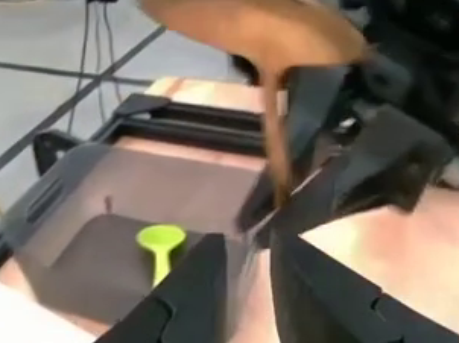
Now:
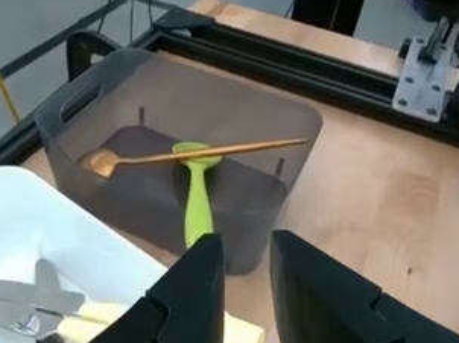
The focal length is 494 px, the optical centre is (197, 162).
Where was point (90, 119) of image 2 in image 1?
[59, 216]
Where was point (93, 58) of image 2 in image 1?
[58, 155]
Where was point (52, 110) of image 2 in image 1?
[17, 216]
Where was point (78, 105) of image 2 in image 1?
[43, 207]
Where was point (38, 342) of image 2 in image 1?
out of view
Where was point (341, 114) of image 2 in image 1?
hidden
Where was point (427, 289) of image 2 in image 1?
hidden
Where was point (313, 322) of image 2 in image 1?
on the gripper
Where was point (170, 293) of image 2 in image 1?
on the gripper
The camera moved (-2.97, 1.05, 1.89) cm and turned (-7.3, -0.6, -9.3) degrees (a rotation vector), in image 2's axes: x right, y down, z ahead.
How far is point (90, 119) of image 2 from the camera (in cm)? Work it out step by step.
Match in image 1: (59, 216)
Lens distortion: small
With the camera's turn undone = (59, 216) rotated by (7.3, 0.6, 9.3) degrees = (63, 131)
Shift in x = 63 − 90 = -27 px
Pixels from centre = 63 − 197 = -134 px
Depth = (focal length × move right − pixels from centre × move ahead) / shift = (494 × (-2.97) − (-134) × 1.89) / (-27) = (-1467.18 − (-253.26)) / (-27) = -1213.92 / (-27) = 45.0 cm
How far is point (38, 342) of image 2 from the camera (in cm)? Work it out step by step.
Match in image 1: out of view, so can't triangulate
Estimated depth ≈ 27.2 cm
